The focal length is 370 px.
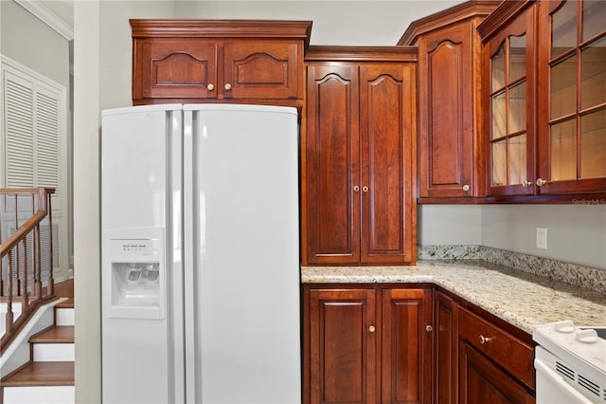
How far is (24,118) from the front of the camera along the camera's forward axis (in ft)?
9.54

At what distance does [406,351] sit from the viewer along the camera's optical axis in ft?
6.86

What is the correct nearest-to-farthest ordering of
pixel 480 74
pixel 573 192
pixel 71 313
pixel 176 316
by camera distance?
1. pixel 573 192
2. pixel 176 316
3. pixel 480 74
4. pixel 71 313

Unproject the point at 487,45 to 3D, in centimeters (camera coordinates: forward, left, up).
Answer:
(209, -103, 87)

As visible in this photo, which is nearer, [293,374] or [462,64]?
[293,374]

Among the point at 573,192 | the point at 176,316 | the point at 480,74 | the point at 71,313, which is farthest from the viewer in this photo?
the point at 71,313

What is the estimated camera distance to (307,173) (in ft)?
7.45

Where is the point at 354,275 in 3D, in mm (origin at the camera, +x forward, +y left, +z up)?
(2076, -288, -410)

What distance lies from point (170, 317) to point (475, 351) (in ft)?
4.56

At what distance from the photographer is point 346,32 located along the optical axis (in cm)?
279

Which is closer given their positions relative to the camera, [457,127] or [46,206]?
[457,127]

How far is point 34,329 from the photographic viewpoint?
2.89 m

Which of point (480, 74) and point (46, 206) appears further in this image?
point (46, 206)

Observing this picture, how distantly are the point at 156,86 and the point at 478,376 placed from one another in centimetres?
220

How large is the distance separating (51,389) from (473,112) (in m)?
3.21

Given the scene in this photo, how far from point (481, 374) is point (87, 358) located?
184cm

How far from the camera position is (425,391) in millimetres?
2061

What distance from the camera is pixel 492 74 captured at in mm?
2057

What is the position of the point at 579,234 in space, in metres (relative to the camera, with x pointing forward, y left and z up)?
(1.79, -1.34, -0.16)

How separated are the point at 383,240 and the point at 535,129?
101 cm

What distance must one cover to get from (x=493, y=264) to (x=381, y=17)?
194 centimetres

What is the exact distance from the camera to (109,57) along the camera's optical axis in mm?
1987

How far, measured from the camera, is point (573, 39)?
4.65 feet
